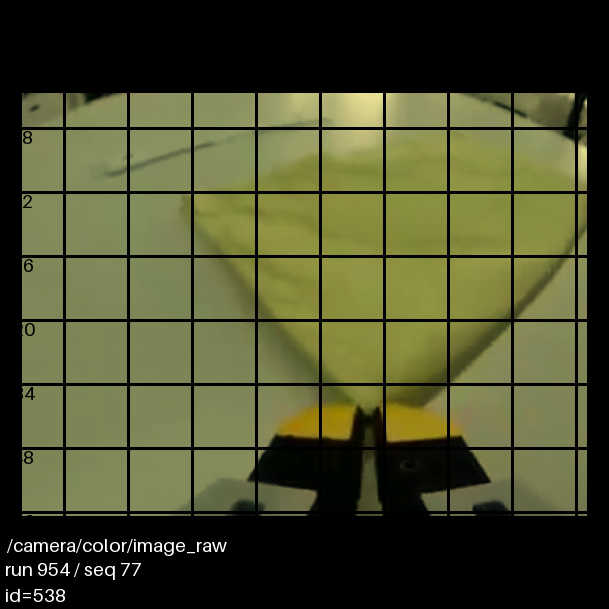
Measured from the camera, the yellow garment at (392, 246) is 19.6 centimeters away.
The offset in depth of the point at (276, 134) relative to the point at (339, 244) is 14.6 centimeters.
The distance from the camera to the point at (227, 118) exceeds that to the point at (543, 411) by 27.3 centimeters.
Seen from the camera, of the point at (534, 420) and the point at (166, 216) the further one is the point at (166, 216).
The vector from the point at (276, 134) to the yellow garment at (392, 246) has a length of 23.3 centimeters.
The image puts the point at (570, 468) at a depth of 9.9 centimeters.
